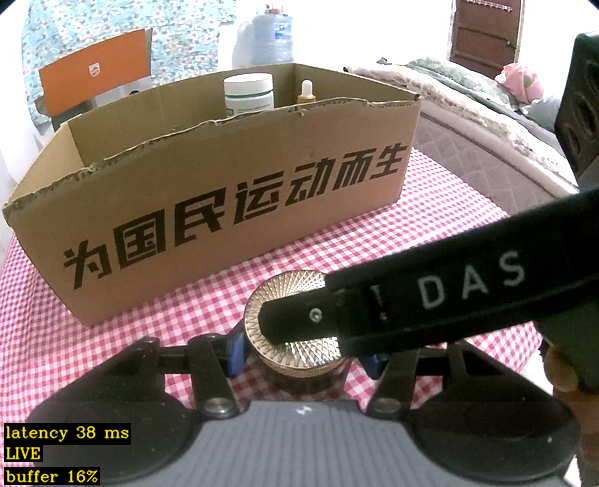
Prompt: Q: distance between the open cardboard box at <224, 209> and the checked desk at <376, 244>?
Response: 12.4 cm

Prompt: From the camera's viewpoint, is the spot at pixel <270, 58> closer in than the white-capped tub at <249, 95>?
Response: No

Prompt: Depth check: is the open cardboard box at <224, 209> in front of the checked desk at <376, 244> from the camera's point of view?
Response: Yes

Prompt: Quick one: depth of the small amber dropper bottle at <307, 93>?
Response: 27.8 cm

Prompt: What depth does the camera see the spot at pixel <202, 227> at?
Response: 17.3 cm

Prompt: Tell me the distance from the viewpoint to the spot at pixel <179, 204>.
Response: 15.4 cm

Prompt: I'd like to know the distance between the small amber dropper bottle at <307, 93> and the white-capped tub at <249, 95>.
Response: 6.4 cm

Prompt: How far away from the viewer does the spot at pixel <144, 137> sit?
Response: 29.4 cm

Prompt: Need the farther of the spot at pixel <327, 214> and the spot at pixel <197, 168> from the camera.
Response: The spot at pixel <327, 214>

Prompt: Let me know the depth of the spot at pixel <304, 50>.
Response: 169.8 cm

